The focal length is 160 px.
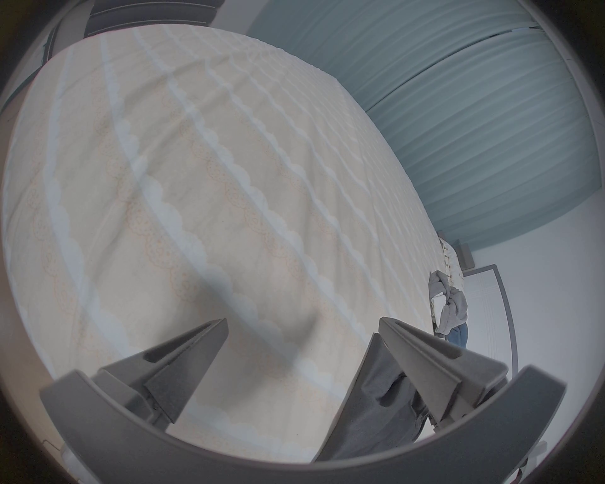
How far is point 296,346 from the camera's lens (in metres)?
0.126

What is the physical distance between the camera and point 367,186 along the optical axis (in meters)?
0.331

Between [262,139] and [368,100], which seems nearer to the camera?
[262,139]

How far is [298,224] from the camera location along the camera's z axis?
0.172 m

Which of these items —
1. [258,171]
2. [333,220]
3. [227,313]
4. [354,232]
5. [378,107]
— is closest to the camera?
[227,313]

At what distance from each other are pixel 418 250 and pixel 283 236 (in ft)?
1.754

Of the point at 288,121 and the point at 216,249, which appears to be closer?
the point at 216,249

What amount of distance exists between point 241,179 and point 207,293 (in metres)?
0.105

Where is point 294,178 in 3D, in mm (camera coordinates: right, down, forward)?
(-8, -77, 191)

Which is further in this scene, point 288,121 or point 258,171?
point 288,121

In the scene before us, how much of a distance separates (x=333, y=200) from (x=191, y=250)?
0.189 m

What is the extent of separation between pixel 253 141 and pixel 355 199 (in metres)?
0.187

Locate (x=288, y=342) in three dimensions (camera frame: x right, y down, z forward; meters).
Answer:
(-0.011, 0.084, 0.123)

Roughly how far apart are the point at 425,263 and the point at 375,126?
902 mm

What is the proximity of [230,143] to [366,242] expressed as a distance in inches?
9.17

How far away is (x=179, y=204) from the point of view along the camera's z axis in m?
0.103

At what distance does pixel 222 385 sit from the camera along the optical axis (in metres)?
0.081

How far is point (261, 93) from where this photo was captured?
0.688 feet

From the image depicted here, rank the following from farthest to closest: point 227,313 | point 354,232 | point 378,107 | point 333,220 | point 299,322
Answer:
point 378,107 → point 354,232 → point 333,220 → point 299,322 → point 227,313

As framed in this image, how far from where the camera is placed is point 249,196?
145 millimetres

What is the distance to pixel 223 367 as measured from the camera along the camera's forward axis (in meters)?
0.087

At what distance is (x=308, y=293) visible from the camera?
0.153 m

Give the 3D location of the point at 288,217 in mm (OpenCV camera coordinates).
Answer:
(-13, -25, 166)
